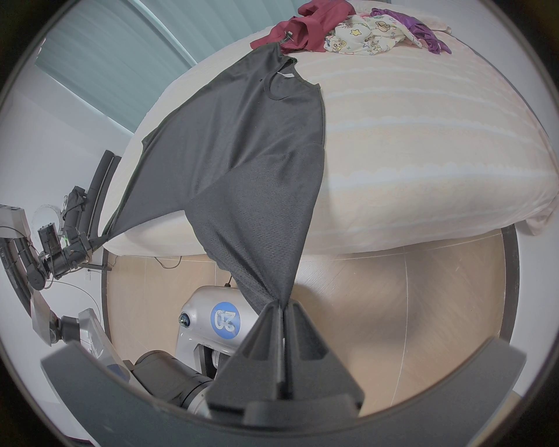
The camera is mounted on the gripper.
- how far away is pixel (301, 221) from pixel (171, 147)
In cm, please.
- It's about 36.5 centimetres.
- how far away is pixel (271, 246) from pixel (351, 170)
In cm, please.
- It's about 11.5 centimetres.
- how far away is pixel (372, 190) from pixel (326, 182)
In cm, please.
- It's about 5.0 centimetres.
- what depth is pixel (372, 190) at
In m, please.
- About 0.141 metres from the camera.
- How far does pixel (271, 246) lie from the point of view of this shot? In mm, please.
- Somewhere near 131 millimetres.
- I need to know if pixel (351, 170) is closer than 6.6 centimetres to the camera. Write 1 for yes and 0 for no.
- 0
